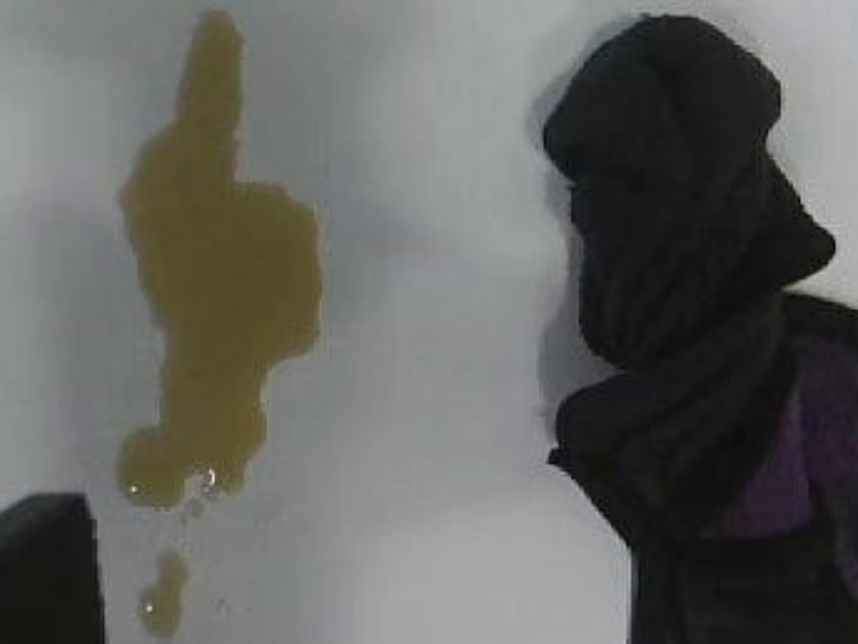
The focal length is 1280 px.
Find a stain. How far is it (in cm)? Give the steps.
Location: (228, 268)
Opposite edges: (218, 498), (222, 14)
Size in the image = √((222 - 218)² + (498 - 14)²) = 484 px
Real size ≈ 11.1 cm
Distance from the camera = focal length · real size / size in the image = 1280 · 11.1 / 484 = 29.4 cm
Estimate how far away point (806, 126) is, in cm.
26.6
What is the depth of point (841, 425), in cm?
24.3
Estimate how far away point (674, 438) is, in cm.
23.3
